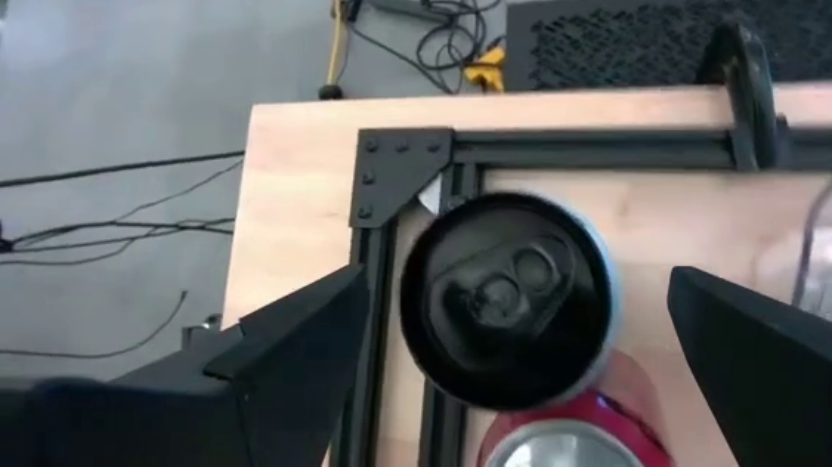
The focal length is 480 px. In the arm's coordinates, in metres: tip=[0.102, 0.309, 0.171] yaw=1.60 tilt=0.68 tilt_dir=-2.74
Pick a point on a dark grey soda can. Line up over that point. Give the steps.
Dark grey soda can: pixel (513, 302)
Spot straight below the gripper: (527, 292)
Offset right in the picture ≈ -0.003 m
Offset up in the picture ≈ -0.002 m
Picture right, in the arm's axes = (cos(yaw), sin(yaw)) = (cos(1.60), sin(1.60)) = (-0.029, 1.000)
Picture up, in the arm's axes = (-sin(yaw), cos(yaw)) = (-1.000, -0.029)
Move = offset right × picture right + offset up × picture up = -0.003 × (-0.029, 1.000) + (-0.002) × (-1.000, -0.029) = (0.002, -0.003) m
Target = tip + move = (0.102, 0.309) + (0.002, -0.003) = (0.104, 0.306) m
Distance to move = √(0.002² + (-0.003)²) = 0.004 m
Lined up before the move (within 0.02 m)? 0.004 < 0.02, so yes
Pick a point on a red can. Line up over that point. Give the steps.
Red can: pixel (568, 442)
Spot straight below the gripper: (527, 292)
Offset right in the picture ≈ 0.004 m
Offset up in the picture ≈ -0.040 m
Picture right, in the arm's axes = (cos(yaw), sin(yaw)) = (cos(1.60), sin(1.60)) = (-0.029, 1.000)
Picture up, in the arm's axes = (-sin(yaw), cos(yaw)) = (-1.000, -0.029)
Move = offset right × picture right + offset up × picture up = 0.004 × (-0.029, 1.000) + (-0.040) × (-1.000, -0.029) = (0.040, 0.005) m
Target = tip + move = (0.102, 0.309) + (0.040, 0.005) = (0.142, 0.314) m
Distance to move = √(0.040² + 0.005²) = 0.040 m
Lined up before the move (within 0.02 m)? 0.040 ≥ 0.02, so no
